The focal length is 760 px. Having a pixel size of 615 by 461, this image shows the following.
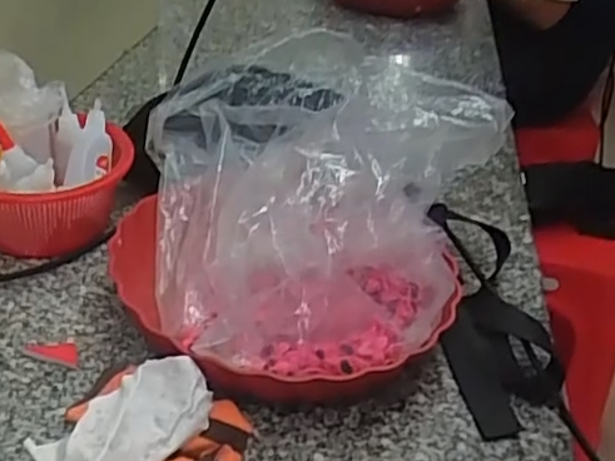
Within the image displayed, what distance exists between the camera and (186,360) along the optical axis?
0.45m

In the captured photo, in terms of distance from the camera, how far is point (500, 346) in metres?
0.55

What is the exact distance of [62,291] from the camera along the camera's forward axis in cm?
56.3

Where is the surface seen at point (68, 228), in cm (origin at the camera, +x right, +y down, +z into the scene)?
(-19.1, -0.2, 59.0)

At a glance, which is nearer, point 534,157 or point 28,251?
point 28,251

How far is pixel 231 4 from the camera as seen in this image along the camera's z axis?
123.1 centimetres

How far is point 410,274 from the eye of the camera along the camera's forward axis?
21.45 inches

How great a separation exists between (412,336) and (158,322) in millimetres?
180

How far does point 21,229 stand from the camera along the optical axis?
55.9 cm

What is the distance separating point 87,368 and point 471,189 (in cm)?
43.5

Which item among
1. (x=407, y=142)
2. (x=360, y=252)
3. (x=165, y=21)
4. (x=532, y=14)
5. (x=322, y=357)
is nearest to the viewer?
(x=322, y=357)

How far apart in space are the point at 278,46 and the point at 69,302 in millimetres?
288

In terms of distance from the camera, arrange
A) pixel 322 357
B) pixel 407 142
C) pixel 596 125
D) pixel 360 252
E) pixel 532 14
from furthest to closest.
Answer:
1. pixel 596 125
2. pixel 532 14
3. pixel 407 142
4. pixel 360 252
5. pixel 322 357

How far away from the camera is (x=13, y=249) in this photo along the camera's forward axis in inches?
22.93

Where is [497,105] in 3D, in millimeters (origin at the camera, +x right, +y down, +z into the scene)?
(171, -113, 710)

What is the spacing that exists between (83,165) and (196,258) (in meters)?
0.18

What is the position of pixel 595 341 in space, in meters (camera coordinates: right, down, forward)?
(0.430, 0.167, 1.185)

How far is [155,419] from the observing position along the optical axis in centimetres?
43.1

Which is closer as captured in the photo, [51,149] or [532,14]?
[51,149]

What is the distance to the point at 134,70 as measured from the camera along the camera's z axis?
933 mm

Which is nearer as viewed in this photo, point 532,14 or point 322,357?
point 322,357

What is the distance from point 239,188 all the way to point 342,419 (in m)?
0.17
